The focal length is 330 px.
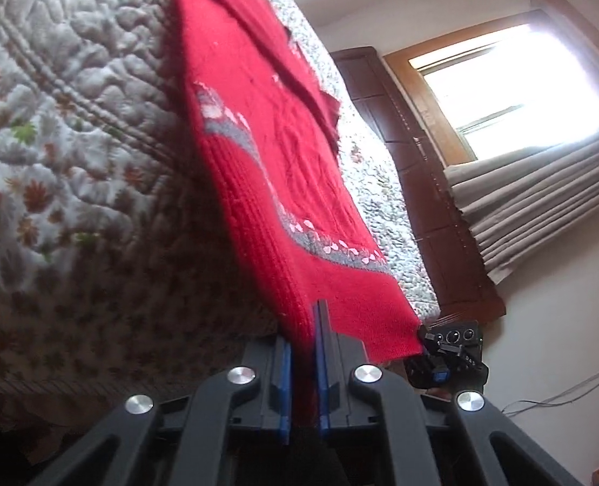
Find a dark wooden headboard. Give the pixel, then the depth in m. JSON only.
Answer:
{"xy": [416, 160], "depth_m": 1.596}

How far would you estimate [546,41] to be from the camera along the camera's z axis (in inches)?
60.30

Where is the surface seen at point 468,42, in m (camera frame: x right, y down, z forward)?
(1.146, -1.341, 1.723)

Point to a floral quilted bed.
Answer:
(5, 101)

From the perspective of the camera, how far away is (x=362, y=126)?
1020mm

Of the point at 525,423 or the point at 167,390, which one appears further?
the point at 525,423

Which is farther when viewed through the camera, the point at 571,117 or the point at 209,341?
the point at 571,117

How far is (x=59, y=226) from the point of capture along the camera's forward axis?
123 mm

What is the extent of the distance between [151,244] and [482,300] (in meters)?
1.48

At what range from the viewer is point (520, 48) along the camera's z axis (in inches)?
64.58

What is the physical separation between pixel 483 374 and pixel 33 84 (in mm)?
545

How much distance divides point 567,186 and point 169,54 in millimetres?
1697

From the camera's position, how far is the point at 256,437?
6.7 centimetres

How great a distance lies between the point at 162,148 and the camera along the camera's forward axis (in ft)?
0.58

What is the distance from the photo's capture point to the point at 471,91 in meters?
1.77

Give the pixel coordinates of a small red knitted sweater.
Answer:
(270,138)

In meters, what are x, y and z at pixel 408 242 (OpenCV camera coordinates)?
(0.330, 0.000, 0.974)

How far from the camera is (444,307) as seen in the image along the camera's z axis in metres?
1.33

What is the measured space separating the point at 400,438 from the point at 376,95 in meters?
1.99

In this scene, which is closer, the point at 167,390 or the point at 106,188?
the point at 106,188
